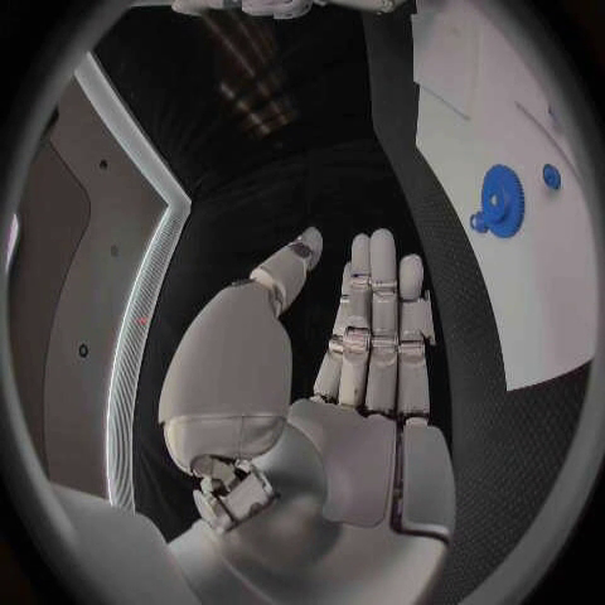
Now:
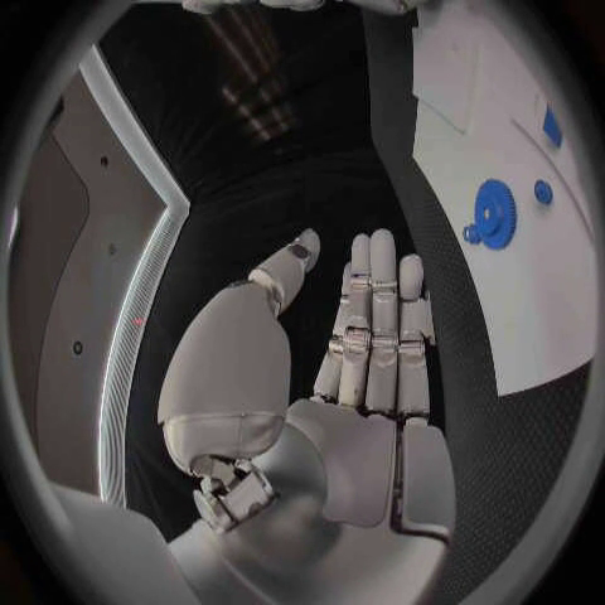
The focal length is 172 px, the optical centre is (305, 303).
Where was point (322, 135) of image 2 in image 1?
[322, 127]
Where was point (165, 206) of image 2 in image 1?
[166, 205]
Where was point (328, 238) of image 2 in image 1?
[331, 231]
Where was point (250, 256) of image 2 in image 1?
[251, 254]
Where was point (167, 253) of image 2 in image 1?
[169, 253]
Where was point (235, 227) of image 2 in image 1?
[236, 223]
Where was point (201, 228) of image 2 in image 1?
[202, 226]
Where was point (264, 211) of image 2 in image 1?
[265, 205]
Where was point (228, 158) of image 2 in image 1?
[228, 154]
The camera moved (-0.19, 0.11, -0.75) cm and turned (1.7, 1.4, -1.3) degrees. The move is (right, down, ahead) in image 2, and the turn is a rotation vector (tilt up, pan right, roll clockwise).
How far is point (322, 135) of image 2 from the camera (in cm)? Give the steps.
Same point in image 1: (322, 127)
Lens distortion: small
Without the rotation = (322, 127) rotated by (-1.7, -1.4, 1.3) degrees = (321, 138)
Disparity in y = 138 - 135 = 3 px, too small to triangulate
Depth ~ 100.9 cm
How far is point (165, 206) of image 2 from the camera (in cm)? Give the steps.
Same point in image 1: (166, 205)
Lens distortion: too large to triangulate
Depth ~ 124.6 cm
